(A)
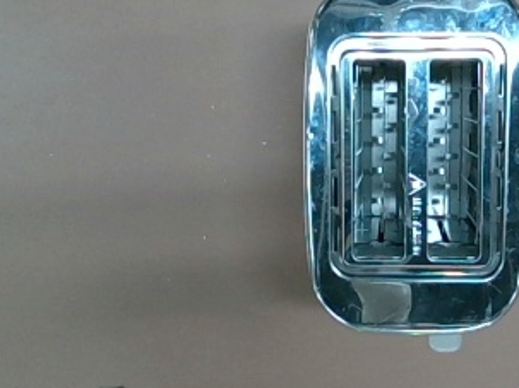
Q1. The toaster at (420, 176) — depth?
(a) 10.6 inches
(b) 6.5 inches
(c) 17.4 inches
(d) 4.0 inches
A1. (c)

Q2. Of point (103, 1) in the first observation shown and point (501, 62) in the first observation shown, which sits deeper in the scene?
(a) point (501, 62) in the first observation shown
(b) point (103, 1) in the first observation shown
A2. (b)

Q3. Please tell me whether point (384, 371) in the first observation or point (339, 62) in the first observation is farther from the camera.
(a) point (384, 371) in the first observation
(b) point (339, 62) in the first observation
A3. (a)

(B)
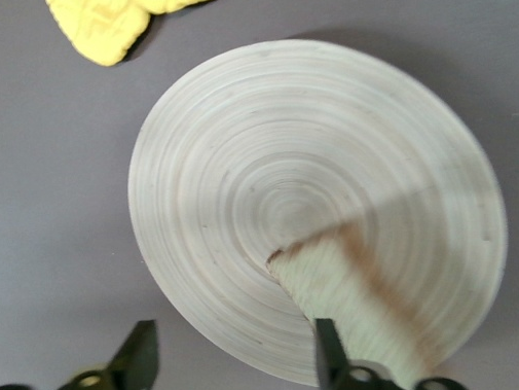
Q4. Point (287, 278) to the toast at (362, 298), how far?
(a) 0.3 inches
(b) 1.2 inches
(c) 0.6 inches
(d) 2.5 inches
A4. (d)

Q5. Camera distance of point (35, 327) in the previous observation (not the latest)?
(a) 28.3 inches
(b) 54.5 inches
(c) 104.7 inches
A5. (a)

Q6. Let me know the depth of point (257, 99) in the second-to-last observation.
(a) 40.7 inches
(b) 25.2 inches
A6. (b)

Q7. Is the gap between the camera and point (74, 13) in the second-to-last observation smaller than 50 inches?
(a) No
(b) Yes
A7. (b)

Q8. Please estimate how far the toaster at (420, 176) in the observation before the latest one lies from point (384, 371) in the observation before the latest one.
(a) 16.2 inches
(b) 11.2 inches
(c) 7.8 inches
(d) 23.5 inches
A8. (b)

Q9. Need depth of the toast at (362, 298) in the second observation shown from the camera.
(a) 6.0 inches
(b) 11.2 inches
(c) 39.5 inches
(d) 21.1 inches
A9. (b)

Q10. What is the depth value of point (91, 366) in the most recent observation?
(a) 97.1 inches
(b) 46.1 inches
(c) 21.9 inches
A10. (c)

